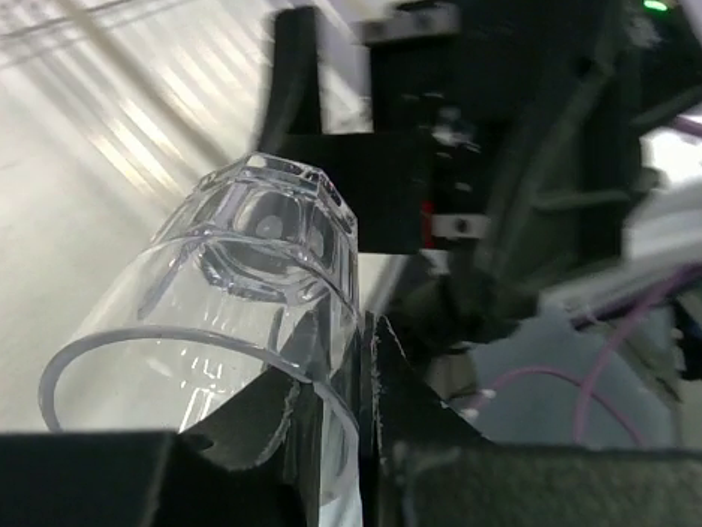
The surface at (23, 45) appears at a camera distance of 425 millimetres.
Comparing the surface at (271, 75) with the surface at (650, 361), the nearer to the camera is the surface at (271, 75).
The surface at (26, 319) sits 346 millimetres from the camera.
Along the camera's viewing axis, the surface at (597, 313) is 825 millimetres out.
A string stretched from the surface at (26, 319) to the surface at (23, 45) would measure 211 millimetres.
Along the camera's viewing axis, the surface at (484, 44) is 202 millimetres out.
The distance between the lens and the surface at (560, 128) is 163 millimetres.
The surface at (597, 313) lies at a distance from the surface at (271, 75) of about 723 millimetres.
